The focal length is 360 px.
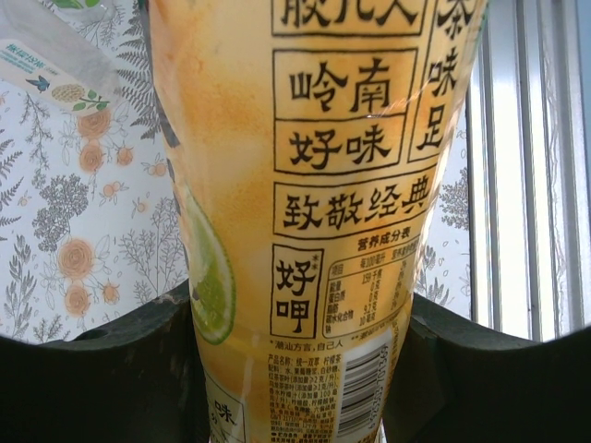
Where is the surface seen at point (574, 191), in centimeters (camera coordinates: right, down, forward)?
(23.4, -2.6, 29.7)

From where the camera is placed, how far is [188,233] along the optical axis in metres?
0.070

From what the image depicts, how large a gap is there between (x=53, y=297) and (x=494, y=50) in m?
0.488

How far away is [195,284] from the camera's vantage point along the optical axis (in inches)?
3.02

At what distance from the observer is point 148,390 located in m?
0.069

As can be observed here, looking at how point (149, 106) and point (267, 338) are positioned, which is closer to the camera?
point (267, 338)

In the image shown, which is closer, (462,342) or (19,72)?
(462,342)

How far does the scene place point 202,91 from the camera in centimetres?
5.2

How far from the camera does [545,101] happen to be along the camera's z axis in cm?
30.8

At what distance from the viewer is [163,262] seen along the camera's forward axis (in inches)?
13.84

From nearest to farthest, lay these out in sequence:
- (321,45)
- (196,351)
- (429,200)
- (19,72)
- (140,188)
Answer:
(321,45) < (429,200) < (196,351) < (19,72) < (140,188)

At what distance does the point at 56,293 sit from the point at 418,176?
16.22 inches

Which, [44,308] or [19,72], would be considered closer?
[19,72]

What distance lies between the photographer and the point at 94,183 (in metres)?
0.374

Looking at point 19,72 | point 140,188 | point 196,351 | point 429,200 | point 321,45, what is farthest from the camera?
point 140,188

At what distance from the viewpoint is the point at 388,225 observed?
2.49 inches

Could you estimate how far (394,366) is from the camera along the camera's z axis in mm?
89

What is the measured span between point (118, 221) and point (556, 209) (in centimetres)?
40.1

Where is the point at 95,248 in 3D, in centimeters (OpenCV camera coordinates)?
(-20.0, 2.7, 36.6)

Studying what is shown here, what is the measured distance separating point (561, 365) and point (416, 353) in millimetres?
40

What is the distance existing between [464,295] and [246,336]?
0.281 metres

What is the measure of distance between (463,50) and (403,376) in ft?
0.236

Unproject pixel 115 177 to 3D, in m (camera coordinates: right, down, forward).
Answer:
(-0.181, -0.046, 0.371)
